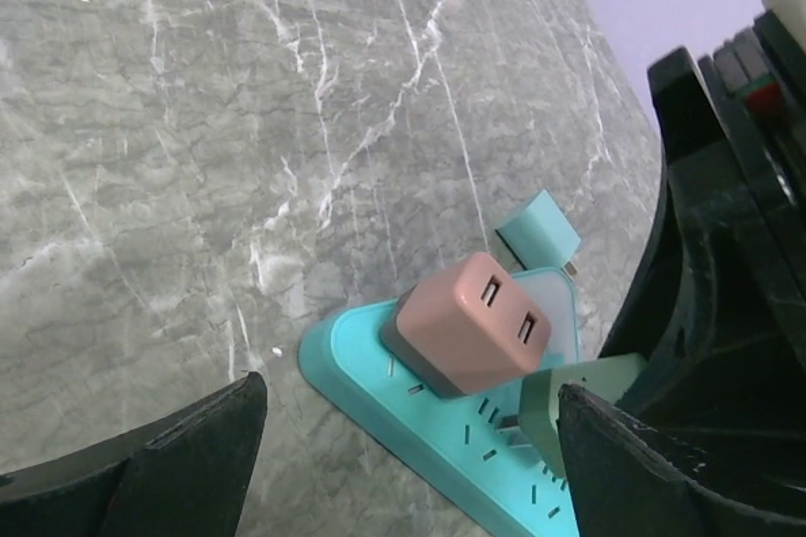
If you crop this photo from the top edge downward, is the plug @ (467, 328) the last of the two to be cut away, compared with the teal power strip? no
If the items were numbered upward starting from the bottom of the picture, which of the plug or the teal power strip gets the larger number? the plug
